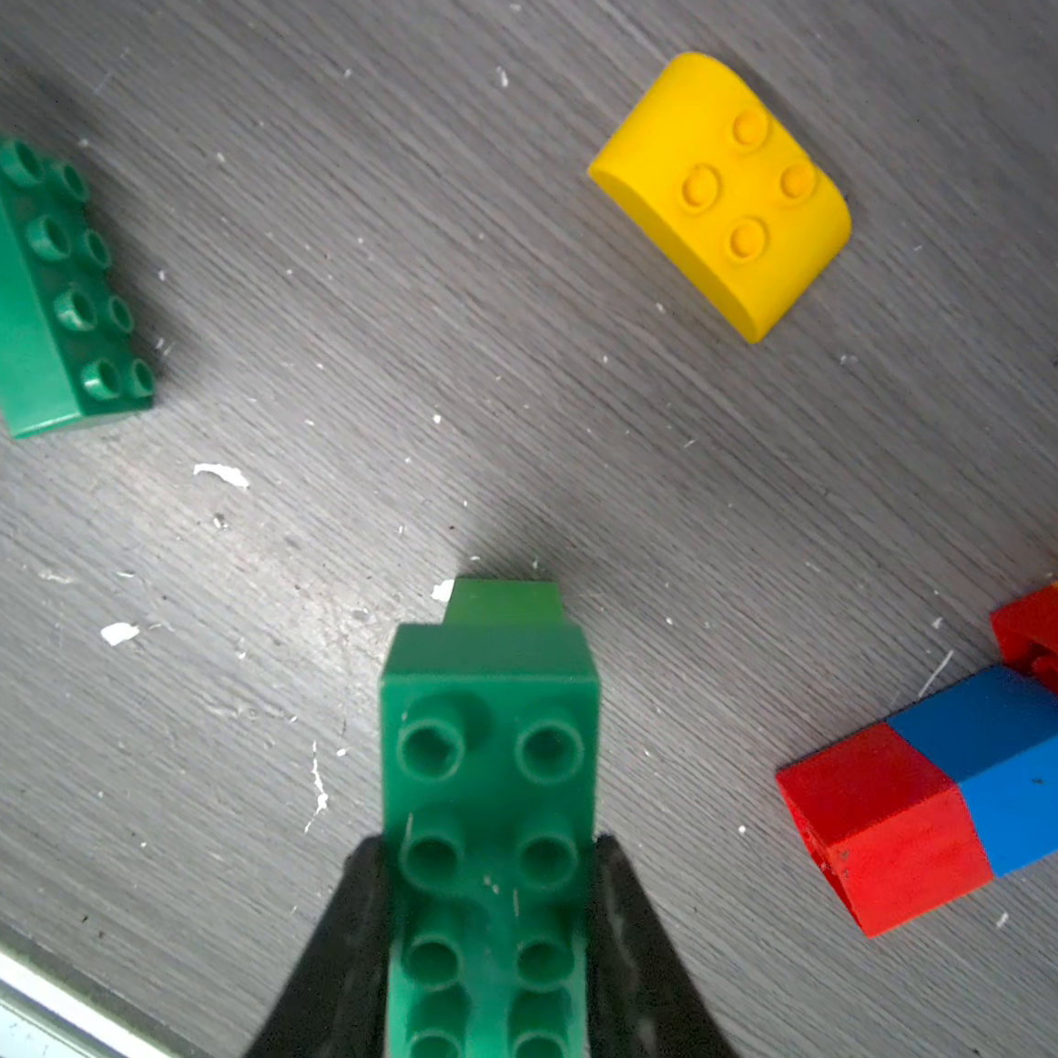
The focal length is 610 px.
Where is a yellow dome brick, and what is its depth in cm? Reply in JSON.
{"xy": [727, 192], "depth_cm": 14.3}
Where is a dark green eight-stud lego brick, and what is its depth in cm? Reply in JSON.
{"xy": [32, 277], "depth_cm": 14.0}
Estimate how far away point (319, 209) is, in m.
0.164
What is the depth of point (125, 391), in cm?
16.2
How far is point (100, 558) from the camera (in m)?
0.186
